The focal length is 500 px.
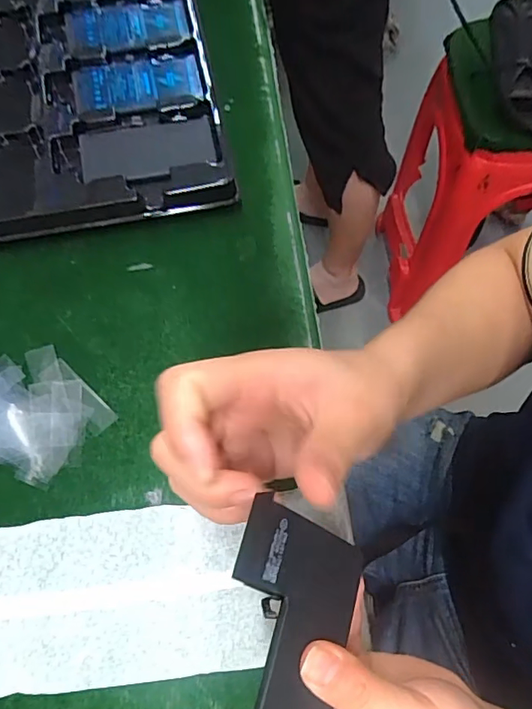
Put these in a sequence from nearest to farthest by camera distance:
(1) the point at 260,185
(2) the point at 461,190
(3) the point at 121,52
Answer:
(1) the point at 260,185 → (3) the point at 121,52 → (2) the point at 461,190

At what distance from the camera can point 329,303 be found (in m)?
1.205

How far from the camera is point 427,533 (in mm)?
442

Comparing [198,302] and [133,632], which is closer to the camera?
[133,632]

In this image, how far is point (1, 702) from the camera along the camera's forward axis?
22.1 cm

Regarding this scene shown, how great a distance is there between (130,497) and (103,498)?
0.015 m

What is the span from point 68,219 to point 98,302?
0.178ft

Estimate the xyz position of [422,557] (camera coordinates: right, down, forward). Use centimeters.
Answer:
(15.1, 19.7, 43.9)

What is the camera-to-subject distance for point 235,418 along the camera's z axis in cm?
20.1

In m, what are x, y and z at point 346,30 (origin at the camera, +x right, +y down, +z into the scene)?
(0.107, -0.387, 0.766)

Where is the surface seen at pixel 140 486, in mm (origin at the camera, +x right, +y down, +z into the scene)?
(-71, 78, 279)

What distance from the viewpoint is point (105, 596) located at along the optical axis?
0.247m

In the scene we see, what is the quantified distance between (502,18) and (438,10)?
71.3 centimetres

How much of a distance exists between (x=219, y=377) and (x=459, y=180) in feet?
2.730

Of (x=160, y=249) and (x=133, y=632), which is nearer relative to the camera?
(x=133, y=632)

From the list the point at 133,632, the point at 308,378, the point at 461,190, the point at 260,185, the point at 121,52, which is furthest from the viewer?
the point at 461,190

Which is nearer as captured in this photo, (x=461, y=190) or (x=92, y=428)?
(x=92, y=428)

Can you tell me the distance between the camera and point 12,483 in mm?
282

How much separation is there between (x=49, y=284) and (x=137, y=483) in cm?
14.9

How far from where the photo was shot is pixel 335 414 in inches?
7.37

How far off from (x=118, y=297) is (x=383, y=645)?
404 mm

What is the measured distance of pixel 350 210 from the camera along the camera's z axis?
3.233ft

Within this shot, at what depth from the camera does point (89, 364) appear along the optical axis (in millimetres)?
322
